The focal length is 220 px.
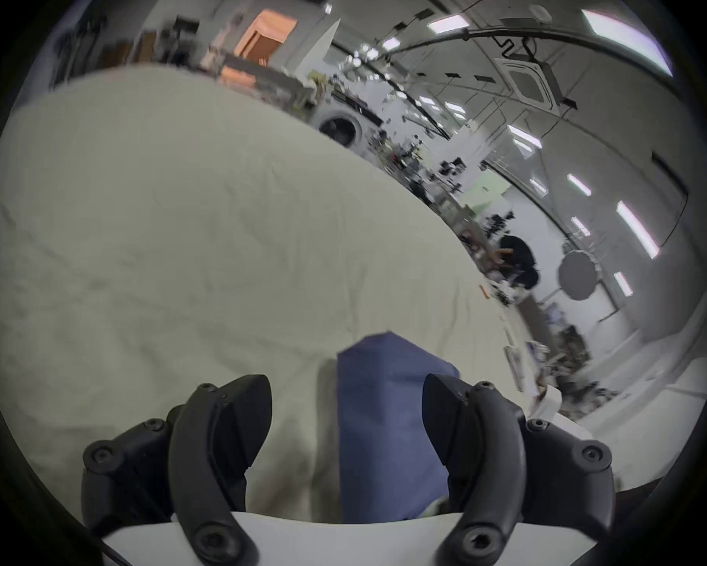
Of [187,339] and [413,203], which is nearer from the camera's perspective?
[187,339]

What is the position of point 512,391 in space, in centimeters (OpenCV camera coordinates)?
(45.2, 30.9, 46.0)

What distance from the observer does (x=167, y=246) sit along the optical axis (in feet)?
0.45

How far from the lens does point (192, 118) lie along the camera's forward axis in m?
0.26

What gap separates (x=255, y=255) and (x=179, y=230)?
0.264 feet

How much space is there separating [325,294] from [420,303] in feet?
0.65

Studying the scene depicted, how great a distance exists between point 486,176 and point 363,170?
602.4 cm

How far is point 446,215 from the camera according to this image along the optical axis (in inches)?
234.68

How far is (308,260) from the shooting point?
247mm

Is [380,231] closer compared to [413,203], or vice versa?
[380,231]

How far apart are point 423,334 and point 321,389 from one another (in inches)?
8.00

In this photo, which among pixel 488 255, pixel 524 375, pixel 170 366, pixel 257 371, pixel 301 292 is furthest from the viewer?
pixel 488 255

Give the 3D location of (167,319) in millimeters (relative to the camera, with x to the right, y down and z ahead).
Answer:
(-128, 26, 112)

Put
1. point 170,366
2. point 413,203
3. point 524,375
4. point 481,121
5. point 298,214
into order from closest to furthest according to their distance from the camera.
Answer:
point 170,366 → point 298,214 → point 524,375 → point 413,203 → point 481,121

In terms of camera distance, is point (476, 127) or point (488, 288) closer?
point (488, 288)

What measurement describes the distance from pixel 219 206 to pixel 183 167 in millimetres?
88

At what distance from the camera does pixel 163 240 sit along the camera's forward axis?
0.448 feet

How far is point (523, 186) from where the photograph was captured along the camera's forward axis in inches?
299.11

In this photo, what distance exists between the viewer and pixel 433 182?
472.1cm

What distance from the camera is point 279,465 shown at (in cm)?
10.5

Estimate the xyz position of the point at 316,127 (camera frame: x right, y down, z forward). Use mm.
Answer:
(-330, -1417, 1643)

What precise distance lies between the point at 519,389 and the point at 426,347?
536mm

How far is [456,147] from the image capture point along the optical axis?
5726 mm
